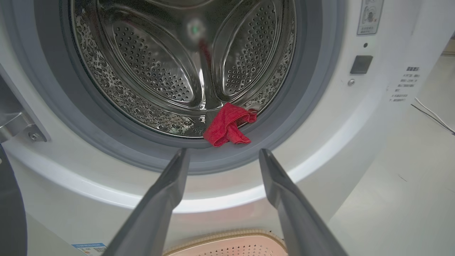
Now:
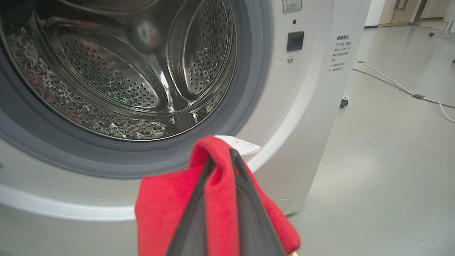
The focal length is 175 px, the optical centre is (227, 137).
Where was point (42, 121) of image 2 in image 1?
[92, 102]
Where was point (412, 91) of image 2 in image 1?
[452, 127]
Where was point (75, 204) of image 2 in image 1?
[106, 186]
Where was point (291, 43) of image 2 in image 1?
[356, 66]
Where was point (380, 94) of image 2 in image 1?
[418, 126]
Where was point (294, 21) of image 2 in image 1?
[365, 44]
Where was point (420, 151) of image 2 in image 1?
[453, 195]
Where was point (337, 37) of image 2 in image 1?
[407, 68]
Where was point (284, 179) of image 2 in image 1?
[310, 200]
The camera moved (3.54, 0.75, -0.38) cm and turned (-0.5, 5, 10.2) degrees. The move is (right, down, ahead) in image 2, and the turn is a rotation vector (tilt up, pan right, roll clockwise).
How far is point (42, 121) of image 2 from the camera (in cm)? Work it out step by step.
Match in image 1: (92, 102)
Lens distortion: too large to triangulate
Depth by eye ≈ 21.3 cm
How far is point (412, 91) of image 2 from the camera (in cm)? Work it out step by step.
Match in image 1: (452, 127)
Lens distortion: too large to triangulate
Depth by eye ≈ 104.2 cm
